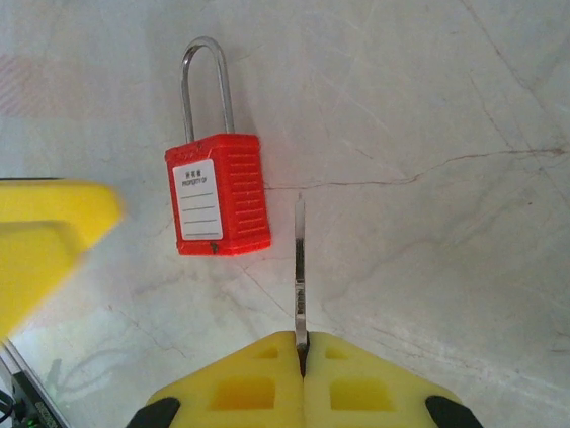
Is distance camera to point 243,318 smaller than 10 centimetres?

No.

